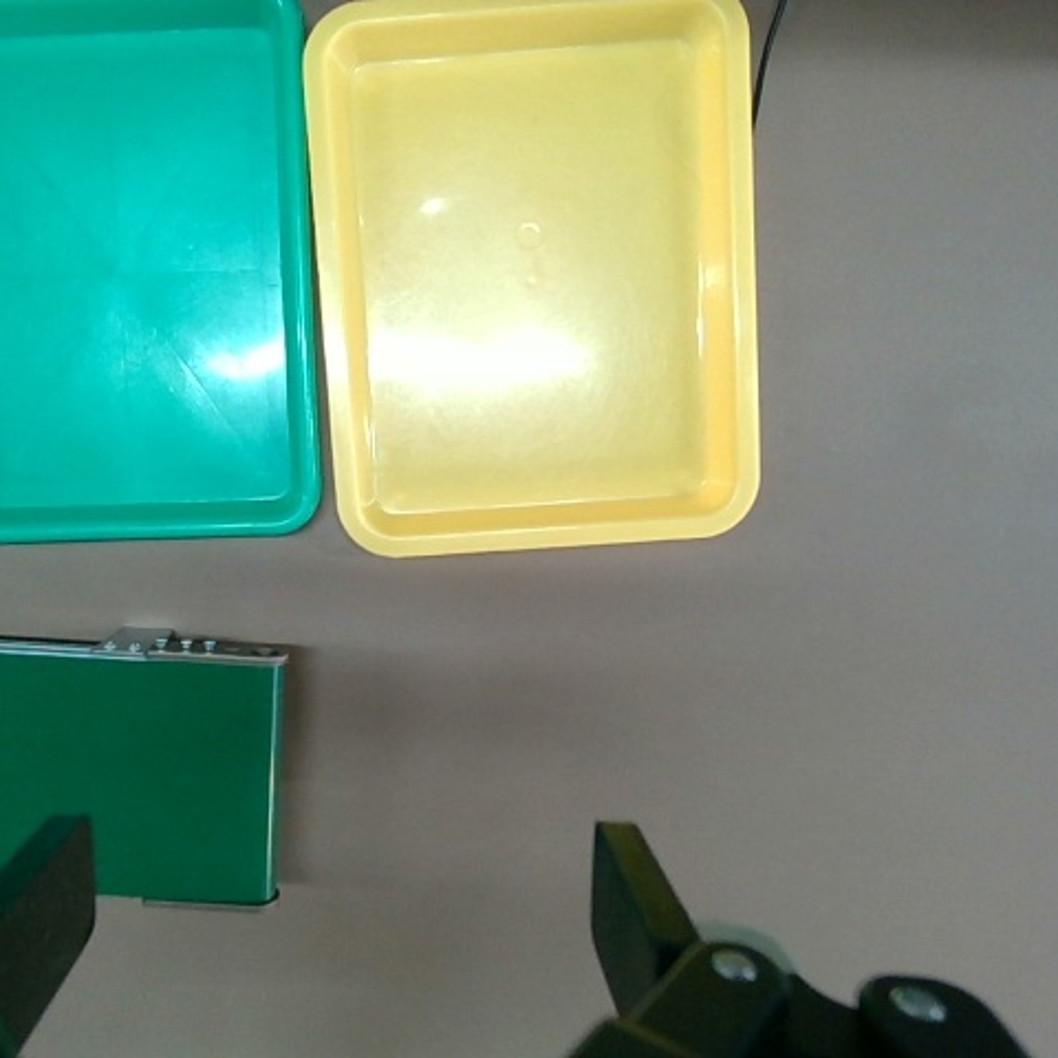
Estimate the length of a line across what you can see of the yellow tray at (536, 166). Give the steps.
Actual span ≈ 26.4 cm
Opposite edges: (320, 281), (751, 262)
Span in the image = sqrt((751 - 320)^2 + (281 - 262)^2) = 431 px
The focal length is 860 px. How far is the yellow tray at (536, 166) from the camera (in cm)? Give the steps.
Distance from the camera = focal length * actual span / span in the image = 860 * 26.4 / 431 = 52.7 cm
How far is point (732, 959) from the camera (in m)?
0.104
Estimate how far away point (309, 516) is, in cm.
54.5
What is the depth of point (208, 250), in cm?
54.5
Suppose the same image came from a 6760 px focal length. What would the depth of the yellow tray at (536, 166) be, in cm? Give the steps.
Distance from the camera = focal length * actual span / span in the image = 6760 * 26.4 / 431 = 414.1 cm
